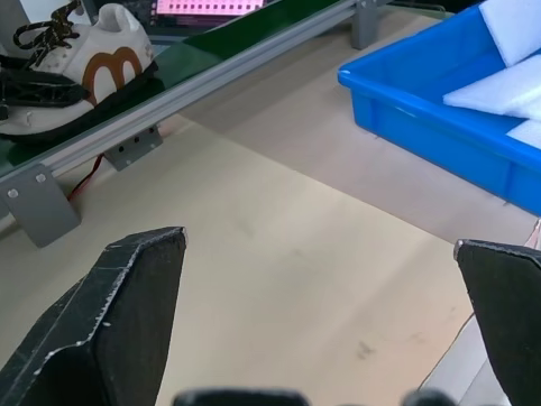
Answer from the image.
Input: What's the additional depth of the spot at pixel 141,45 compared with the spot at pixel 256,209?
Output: roughly 5.9 cm
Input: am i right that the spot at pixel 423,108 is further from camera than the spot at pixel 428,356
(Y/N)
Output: Y
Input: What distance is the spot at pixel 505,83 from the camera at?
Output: roughly 43.3 cm
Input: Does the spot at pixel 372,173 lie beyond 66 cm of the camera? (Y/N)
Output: N
